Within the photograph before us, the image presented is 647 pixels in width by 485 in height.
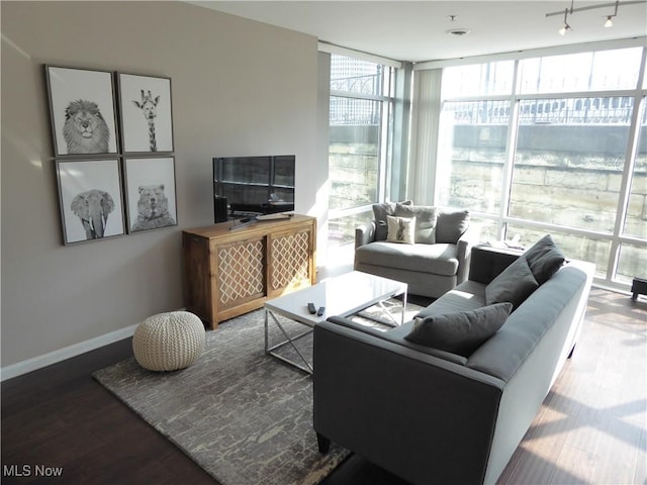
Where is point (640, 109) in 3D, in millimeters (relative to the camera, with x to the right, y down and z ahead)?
(3183, -1335, 4621)

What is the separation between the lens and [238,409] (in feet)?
8.87

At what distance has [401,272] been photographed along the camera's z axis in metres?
4.53

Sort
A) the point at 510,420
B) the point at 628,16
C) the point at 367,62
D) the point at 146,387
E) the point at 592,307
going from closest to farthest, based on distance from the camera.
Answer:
the point at 510,420 → the point at 146,387 → the point at 628,16 → the point at 592,307 → the point at 367,62

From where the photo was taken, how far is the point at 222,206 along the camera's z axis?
151 inches

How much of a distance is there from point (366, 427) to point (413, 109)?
17.0ft

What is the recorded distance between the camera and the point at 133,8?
3.24 m

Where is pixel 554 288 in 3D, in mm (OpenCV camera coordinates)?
(1297, 258, 2584)

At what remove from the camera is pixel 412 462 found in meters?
1.93

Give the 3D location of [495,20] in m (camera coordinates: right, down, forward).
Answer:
(1.45, -1.86, 3.87)

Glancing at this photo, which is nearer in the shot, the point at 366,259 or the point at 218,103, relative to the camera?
the point at 218,103

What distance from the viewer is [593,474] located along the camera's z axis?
2264mm

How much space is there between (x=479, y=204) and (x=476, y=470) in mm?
4784

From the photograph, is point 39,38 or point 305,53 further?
point 305,53

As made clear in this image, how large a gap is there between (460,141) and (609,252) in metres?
2.24

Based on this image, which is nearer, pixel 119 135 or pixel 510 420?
pixel 510 420

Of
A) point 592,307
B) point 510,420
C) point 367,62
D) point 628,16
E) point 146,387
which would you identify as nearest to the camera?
point 510,420

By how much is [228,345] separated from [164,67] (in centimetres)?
217

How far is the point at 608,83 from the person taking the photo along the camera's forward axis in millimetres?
4805

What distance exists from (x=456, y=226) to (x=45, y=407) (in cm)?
393

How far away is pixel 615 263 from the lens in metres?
4.99

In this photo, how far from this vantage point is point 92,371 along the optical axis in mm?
3098

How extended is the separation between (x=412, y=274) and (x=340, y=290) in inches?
46.2
